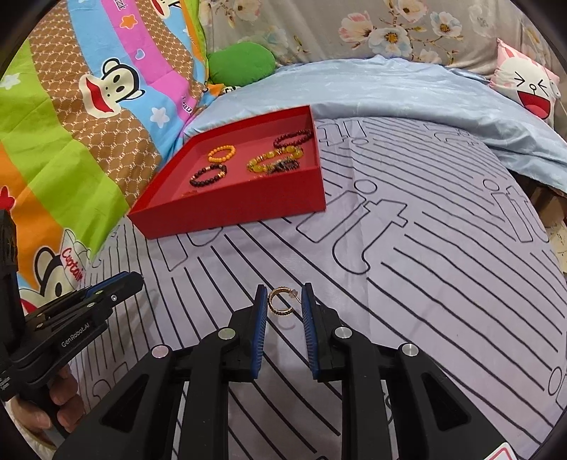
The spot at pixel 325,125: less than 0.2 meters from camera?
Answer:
no
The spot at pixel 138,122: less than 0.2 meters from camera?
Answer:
no
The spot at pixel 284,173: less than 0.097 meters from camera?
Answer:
no
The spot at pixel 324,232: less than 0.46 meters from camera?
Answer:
yes
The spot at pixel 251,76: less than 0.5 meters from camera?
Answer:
no
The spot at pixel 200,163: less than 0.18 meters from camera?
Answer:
no
